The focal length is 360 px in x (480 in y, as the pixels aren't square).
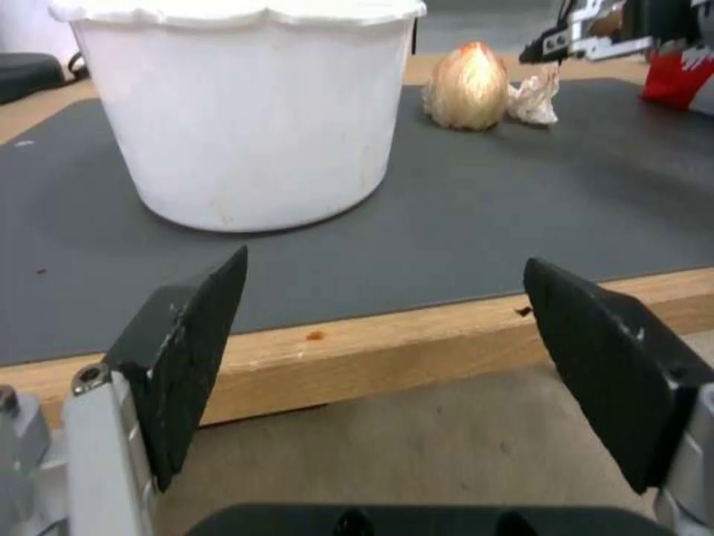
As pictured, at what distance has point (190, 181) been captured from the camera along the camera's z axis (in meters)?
0.20

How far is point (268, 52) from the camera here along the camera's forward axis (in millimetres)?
163

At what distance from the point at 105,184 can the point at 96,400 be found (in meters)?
0.25

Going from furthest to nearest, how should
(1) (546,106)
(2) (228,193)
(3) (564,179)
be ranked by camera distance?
(1) (546,106) → (3) (564,179) → (2) (228,193)

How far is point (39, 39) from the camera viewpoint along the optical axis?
2.061ft

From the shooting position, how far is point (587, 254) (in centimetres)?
20.7

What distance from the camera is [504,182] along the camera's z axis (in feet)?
0.91

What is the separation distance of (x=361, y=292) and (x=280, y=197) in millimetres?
65

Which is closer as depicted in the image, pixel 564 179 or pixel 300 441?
pixel 564 179

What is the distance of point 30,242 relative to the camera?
0.701ft

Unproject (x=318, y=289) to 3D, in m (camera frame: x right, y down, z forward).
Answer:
(-0.019, 0.008, 0.185)

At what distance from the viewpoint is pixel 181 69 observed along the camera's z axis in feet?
0.54

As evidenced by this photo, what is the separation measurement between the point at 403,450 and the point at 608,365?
0.96m

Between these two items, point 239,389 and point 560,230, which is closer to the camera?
point 239,389

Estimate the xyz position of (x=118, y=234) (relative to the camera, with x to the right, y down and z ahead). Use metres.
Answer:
(-0.146, -0.016, 0.220)

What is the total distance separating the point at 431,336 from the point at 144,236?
0.18 m

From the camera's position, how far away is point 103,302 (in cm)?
17.6

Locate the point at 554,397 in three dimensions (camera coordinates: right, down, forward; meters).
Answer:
(0.610, 0.294, 1.106)

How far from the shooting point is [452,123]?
35.8 centimetres

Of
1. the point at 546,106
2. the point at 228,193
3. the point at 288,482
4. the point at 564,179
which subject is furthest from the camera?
the point at 288,482

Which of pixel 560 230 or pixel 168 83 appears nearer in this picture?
pixel 168 83

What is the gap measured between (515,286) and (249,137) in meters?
0.15

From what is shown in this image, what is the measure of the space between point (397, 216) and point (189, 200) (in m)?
0.13
